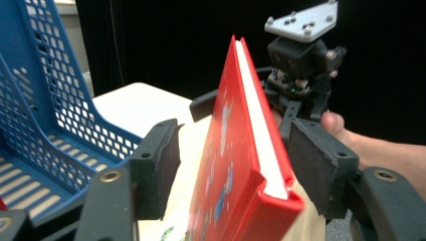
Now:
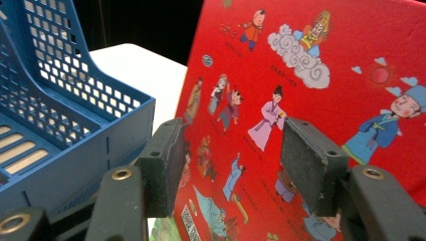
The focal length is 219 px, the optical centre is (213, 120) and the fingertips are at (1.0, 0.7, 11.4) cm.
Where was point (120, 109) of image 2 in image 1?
[123, 152]
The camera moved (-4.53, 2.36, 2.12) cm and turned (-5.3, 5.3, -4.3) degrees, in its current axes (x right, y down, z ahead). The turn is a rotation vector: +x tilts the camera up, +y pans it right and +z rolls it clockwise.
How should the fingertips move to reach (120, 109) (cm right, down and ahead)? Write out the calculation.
Same point in image 1: (123, 152)
Lens distortion: small
Without the rotation = (123, 152) rotated by (5.3, -5.3, 4.3) degrees = (98, 125)
Disparity in x = 98 − 120 = -22 px
Pixels from centre = 98 − 213 = -115 px
Depth = (focal length × move right − pixels from centre × move ahead) ÷ disparity = (219 × (-4.53) − (-115) × 2.12) ÷ (-22) = (-992.07 − (-243.8)) ÷ (-22) = -748.27 ÷ (-22) = 34.0 cm
Right of the camera ≈ -14.6 cm
Down from the camera ≈ -1.7 cm
Offset = (right, down, depth) − fingertips = (-14.6, -1.7, 34.0) − (1.0, 0.7, 11.4) = (-15.6, -2.4, 22.6) cm
Would the fingertips close on that exact spot? no
